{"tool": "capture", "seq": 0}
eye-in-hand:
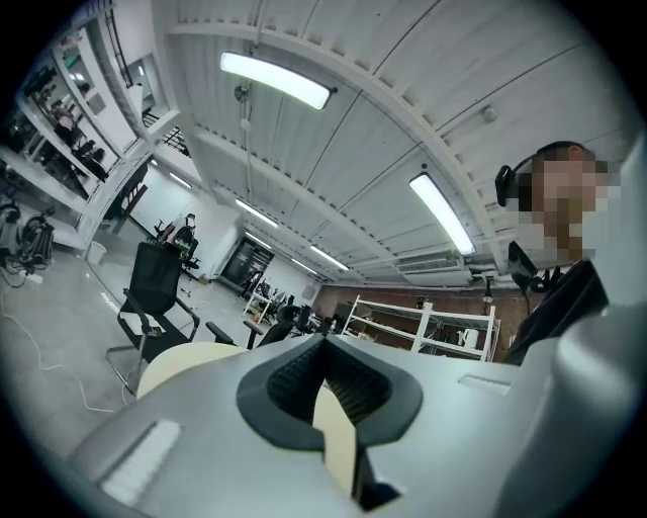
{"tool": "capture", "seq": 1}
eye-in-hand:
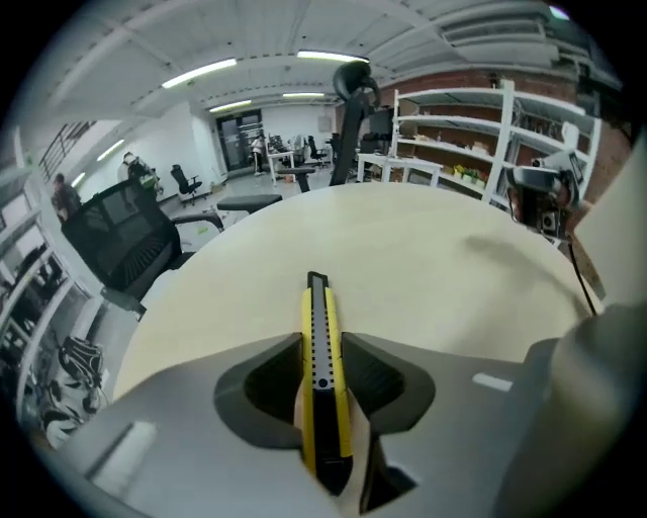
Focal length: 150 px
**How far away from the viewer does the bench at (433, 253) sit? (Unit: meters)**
~0.19 m

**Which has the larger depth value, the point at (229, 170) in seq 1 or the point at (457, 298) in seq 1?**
the point at (229, 170) in seq 1

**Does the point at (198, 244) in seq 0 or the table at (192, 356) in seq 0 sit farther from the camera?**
the point at (198, 244) in seq 0

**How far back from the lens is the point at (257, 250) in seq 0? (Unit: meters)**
~5.02 m

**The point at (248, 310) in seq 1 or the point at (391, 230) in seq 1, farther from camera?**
the point at (391, 230) in seq 1

